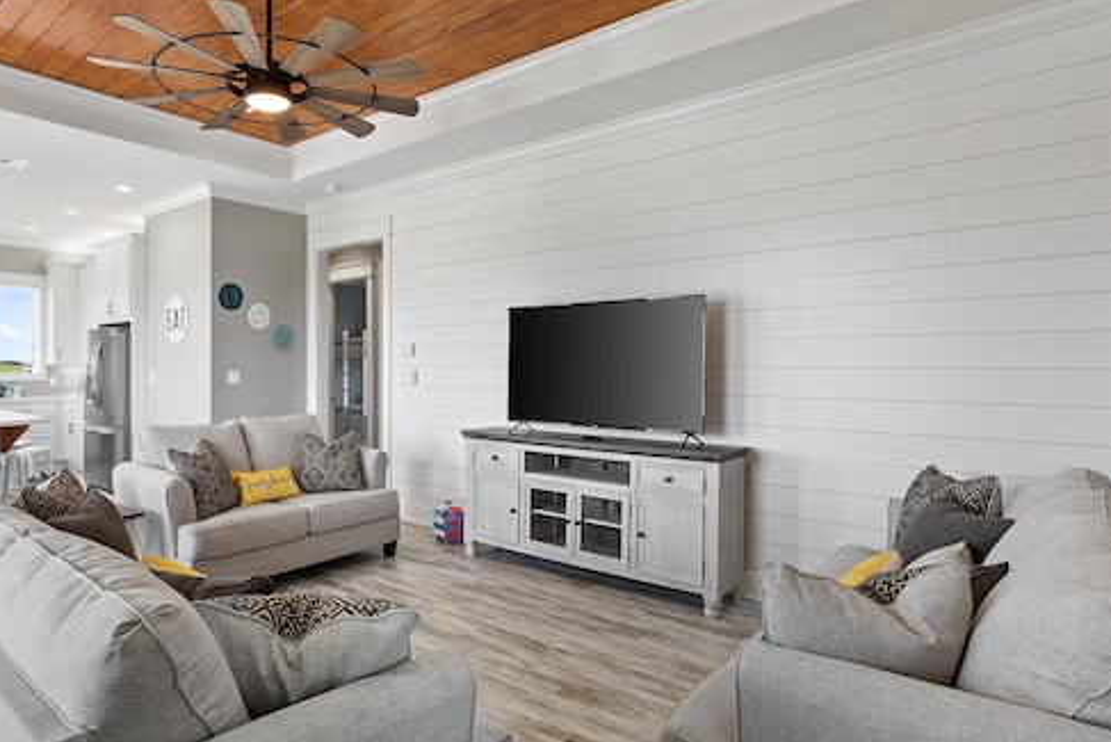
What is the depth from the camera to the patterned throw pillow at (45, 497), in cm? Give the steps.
Edges: (73, 472), (32, 516)
Physical size across the view: about 20.3 cm
Size in the image = sqrt((73 - 32)^2 + (516 - 472)^2) = 60 px
Focal length: about 700 px
Depth = focal length * physical size / size in the image = 700 * 20.3 / 60 = 236.8 cm
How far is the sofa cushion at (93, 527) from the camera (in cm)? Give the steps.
Edges: (47, 520), (137, 557)
Physical size across the view: about 31.3 cm
Size in the image = sqrt((137 - 47)^2 + (557 - 520)^2) = 97 px
Depth = focal length * physical size / size in the image = 700 * 31.3 / 97 = 225.9 cm
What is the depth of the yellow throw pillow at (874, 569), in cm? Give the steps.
Edges: (839, 581), (899, 555)
Physical size across the view: about 21.3 cm
Size in the image = sqrt((899 - 839)^2 + (581 - 555)^2) = 65 px
Depth = focal length * physical size / size in the image = 700 * 21.3 / 65 = 229.4 cm
